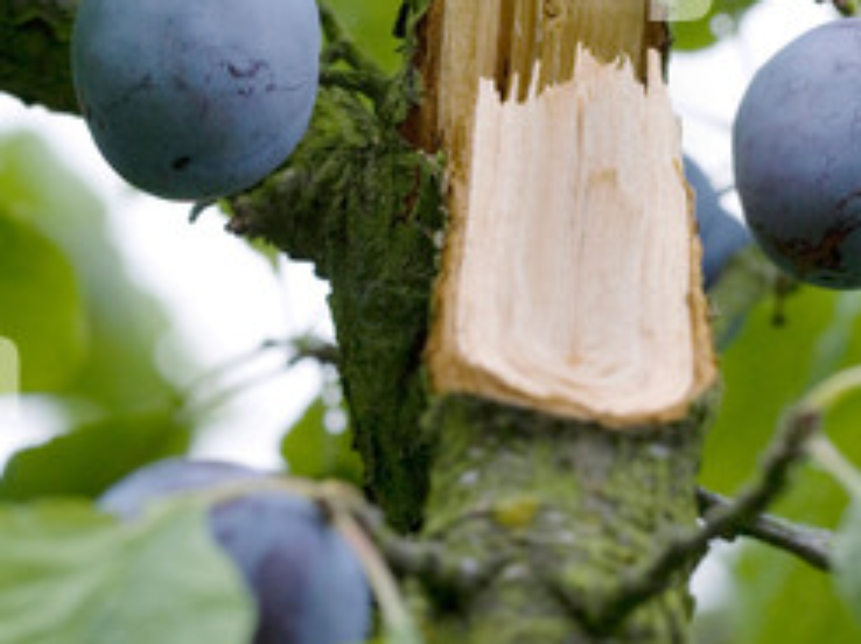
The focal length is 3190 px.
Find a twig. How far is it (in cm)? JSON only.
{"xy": [708, 530], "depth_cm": 46.6}
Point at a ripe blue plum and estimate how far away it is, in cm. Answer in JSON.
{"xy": [197, 57], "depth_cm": 54.3}
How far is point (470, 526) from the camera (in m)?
0.476
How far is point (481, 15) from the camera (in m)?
0.555
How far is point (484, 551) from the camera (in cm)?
47.2
